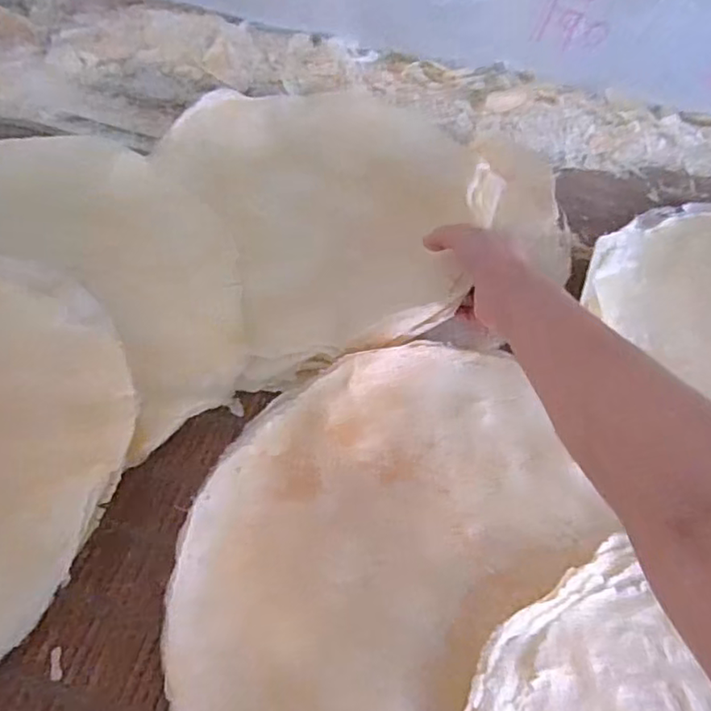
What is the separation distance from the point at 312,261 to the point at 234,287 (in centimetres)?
7.4

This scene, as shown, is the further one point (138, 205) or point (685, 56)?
point (685, 56)

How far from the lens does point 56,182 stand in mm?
552

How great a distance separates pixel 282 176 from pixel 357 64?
208 mm

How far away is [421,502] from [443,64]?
0.52 m

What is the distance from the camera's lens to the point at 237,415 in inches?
19.10

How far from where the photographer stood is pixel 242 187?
1.920 feet

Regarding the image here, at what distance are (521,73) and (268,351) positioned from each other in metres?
0.45

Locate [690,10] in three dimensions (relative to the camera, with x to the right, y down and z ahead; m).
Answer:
(0.323, -0.333, 0.600)

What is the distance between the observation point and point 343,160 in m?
0.62

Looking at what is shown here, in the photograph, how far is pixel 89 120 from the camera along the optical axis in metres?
0.66

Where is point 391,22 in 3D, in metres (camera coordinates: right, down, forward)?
(0.041, -0.379, 0.708)

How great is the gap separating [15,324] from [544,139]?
552 mm

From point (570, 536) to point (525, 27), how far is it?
1.740 ft

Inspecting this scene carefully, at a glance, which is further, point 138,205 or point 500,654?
point 138,205

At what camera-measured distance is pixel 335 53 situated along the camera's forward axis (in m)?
0.71

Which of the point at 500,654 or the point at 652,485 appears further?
the point at 500,654

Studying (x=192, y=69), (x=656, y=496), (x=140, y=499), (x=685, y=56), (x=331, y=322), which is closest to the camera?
(x=656, y=496)

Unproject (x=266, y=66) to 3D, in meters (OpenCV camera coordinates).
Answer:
(-0.102, -0.332, 0.714)

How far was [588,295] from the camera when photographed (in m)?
0.53

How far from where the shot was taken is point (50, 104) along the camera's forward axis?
667 mm

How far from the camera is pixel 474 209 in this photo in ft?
1.73

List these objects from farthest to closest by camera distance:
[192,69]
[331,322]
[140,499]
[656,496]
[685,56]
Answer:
[192,69] > [685,56] > [331,322] > [140,499] > [656,496]
